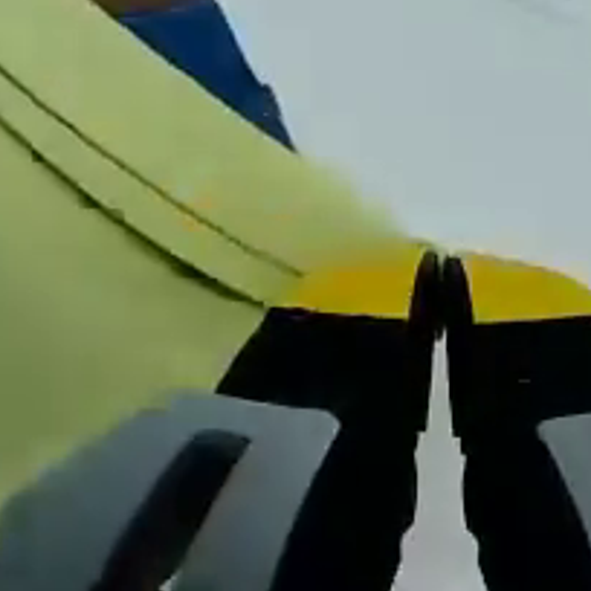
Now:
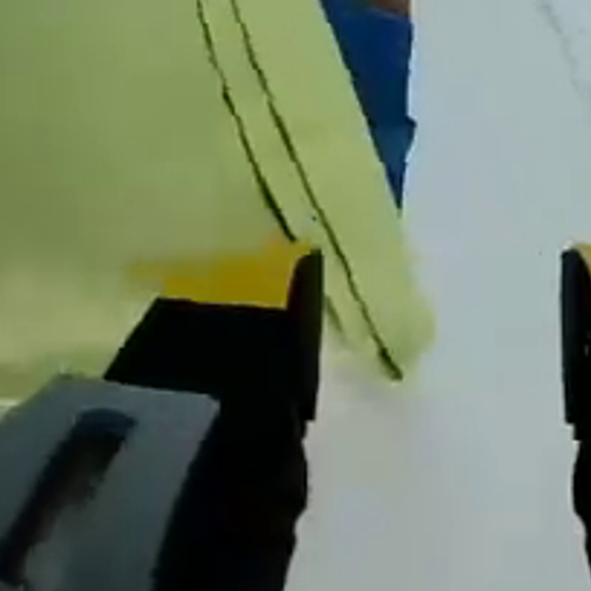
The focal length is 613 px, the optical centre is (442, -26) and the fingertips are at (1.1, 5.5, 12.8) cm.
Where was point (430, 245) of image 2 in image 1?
[352, 159]
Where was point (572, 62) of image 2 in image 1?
out of view
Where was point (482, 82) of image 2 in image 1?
[316, 6]
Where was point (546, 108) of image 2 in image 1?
out of view
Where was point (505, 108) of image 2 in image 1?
[353, 14]
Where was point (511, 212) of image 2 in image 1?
[410, 97]
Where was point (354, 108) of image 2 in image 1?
[215, 104]
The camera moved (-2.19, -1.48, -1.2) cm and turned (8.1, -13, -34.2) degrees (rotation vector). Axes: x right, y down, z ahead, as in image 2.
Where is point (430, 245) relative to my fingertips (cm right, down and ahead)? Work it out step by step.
In image 1: (352, 159)
Lens distortion: too large to triangulate
Depth by eye ~ 17.9 cm
Right of the camera ~ -0.4 cm
Down from the camera ~ 8.5 cm
From the fingertips = (right, down, depth) - fingertips = (-0.4, 8.5, 17.9) - (1.1, 5.5, 12.8) = (-1.5, 3.0, 5.1) cm
If I closed now, would that point be between the fingertips? no
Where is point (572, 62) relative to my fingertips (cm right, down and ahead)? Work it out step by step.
In image 1: out of view, so can't triangulate
Depth by eye ~ 29.8 cm
Right of the camera ~ 6.5 cm
Down from the camera ~ 4.4 cm
From the fingertips = (right, down, depth) - fingertips = (6.5, 4.4, 29.8) - (1.1, 5.5, 12.8) = (5.4, -1.1, 17.0) cm
If I closed now, would that point be between the fingertips? no
